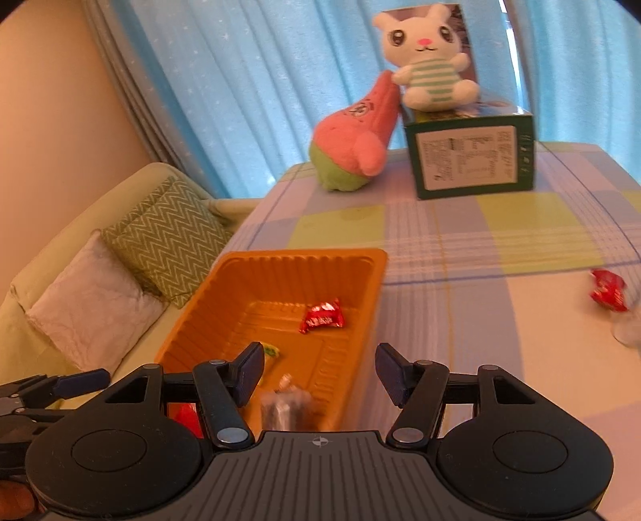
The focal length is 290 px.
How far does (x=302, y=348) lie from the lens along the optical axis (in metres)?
0.319

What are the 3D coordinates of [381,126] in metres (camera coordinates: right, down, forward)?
(0.110, -0.268, 0.478)

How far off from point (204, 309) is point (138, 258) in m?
0.816

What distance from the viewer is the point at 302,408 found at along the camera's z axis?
23.9cm

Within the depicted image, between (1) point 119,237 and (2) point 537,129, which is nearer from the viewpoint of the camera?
(2) point 537,129

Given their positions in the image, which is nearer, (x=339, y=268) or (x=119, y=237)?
(x=339, y=268)

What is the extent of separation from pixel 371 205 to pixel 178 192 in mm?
883

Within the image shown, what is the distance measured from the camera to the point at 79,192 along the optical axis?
39.80 inches

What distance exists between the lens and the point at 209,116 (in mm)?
1035

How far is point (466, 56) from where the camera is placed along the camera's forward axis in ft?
1.030

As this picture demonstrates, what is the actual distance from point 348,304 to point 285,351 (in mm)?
88

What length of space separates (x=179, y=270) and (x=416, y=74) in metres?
0.979

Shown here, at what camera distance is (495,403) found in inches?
2.51

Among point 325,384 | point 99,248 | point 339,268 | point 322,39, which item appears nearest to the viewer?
point 325,384

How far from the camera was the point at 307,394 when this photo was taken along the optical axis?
0.247 m

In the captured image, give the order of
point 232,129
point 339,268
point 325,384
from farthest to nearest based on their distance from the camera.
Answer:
1. point 232,129
2. point 339,268
3. point 325,384

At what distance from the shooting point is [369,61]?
25.23 inches

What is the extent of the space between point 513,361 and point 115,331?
1114 millimetres

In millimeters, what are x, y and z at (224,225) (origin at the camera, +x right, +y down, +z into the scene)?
(-402, -222, 1215)

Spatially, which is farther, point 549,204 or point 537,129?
point 537,129

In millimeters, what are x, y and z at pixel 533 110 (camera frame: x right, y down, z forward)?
(486, -381, 473)

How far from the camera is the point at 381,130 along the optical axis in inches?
18.84

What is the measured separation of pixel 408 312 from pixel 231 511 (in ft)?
0.967
